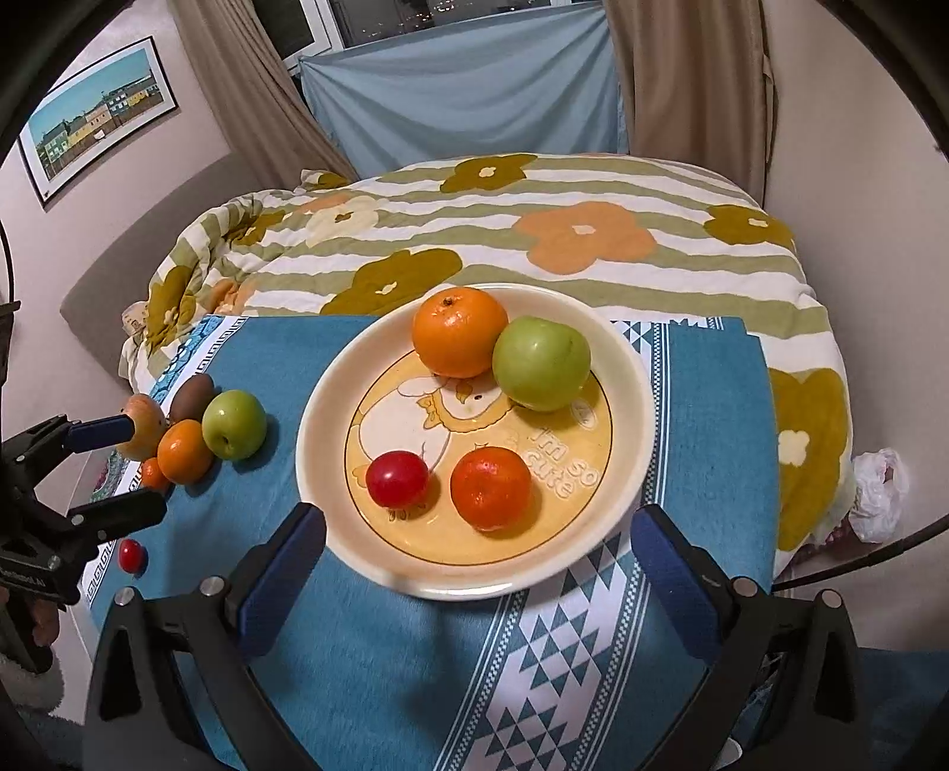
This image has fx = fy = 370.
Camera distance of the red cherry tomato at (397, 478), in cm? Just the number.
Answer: 17.7
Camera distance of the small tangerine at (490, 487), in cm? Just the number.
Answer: 15.7
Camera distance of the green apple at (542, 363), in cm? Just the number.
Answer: 17.9
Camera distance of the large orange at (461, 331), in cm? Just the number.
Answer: 20.4
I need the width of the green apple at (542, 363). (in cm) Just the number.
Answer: 5.3
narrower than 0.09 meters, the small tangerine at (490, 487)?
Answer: Yes.
